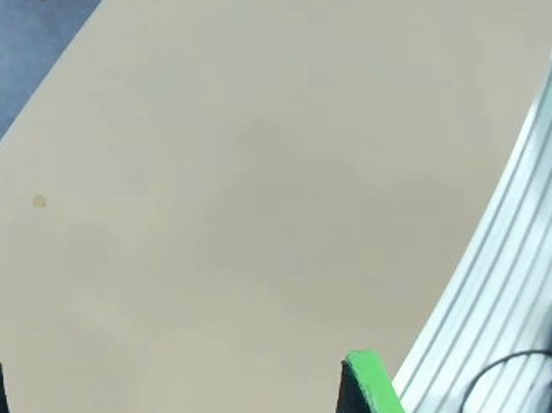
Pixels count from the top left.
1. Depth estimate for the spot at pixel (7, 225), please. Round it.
73 cm
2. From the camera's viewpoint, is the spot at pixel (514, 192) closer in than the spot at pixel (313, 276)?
No
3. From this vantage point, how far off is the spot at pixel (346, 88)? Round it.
78 cm
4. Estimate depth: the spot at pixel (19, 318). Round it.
70 cm
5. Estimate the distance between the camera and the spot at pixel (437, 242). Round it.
73 cm
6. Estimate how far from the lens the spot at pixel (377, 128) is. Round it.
76 cm
